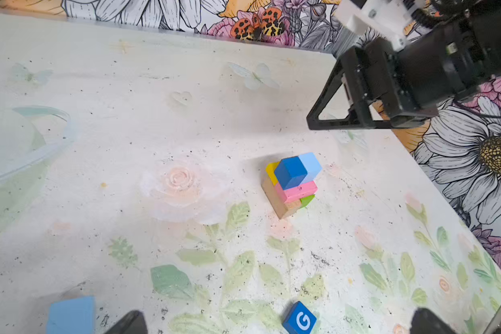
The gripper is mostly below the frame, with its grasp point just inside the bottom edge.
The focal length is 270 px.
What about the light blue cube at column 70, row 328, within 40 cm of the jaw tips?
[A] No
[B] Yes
B
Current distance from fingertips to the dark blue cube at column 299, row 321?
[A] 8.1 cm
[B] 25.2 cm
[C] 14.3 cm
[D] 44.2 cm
B
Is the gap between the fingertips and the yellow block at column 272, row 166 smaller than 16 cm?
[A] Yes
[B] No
B
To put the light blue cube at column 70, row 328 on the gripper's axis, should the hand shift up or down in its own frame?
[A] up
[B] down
B
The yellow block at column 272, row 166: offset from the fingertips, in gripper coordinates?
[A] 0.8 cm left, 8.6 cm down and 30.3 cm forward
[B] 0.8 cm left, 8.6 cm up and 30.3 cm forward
A
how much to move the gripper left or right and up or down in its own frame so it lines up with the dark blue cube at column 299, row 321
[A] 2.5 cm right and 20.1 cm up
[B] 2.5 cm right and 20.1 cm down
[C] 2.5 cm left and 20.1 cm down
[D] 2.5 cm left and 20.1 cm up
B
